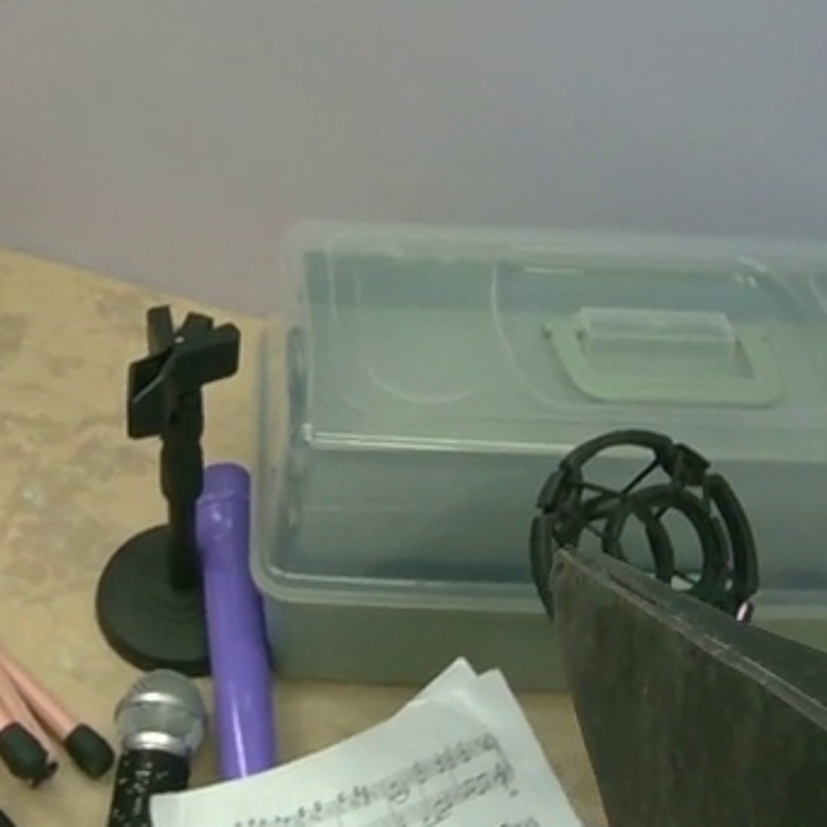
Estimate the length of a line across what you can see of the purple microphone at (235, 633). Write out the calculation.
Real span ~ 18.9 cm
Edges: (222, 463), (247, 773)
Span in pixels = sqrt((247 - 222)**2 + (773 - 463)**2) = 311 px
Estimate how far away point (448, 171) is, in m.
0.744
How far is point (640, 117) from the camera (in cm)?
67.2
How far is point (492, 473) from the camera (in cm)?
50.6
